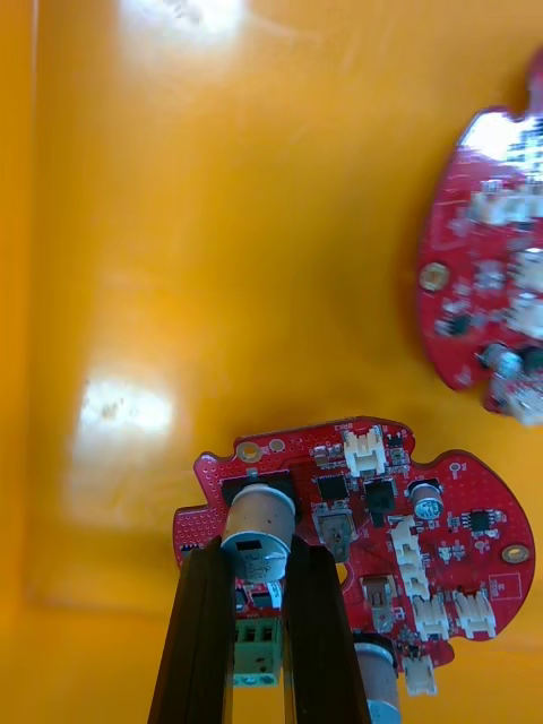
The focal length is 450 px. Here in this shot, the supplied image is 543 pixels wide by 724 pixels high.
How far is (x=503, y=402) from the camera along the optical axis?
0.391 feet

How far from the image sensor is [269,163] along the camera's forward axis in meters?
0.10

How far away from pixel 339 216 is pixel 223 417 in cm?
6.5

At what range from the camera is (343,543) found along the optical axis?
0.369ft

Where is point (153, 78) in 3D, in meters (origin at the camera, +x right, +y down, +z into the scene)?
(-0.023, -0.057, 0.093)

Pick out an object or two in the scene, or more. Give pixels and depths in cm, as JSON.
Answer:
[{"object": "red circuit board", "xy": [385, 533], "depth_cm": 11.1}, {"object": "yellow bin", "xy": [170, 225], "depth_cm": 10.6}]

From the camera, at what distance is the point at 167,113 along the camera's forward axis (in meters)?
0.10

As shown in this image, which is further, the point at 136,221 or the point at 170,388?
the point at 170,388

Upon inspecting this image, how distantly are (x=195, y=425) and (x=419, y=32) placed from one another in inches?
4.37

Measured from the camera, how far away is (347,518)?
11.1 centimetres

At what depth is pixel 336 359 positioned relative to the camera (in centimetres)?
12.5

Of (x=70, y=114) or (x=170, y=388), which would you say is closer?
(x=70, y=114)

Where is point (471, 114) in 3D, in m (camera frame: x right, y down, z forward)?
(0.047, -0.053, 0.099)

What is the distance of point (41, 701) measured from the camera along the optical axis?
14.6 cm

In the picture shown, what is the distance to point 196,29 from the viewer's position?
0.09 metres

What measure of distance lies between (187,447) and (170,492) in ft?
0.06

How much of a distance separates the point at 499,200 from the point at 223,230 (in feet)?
0.20
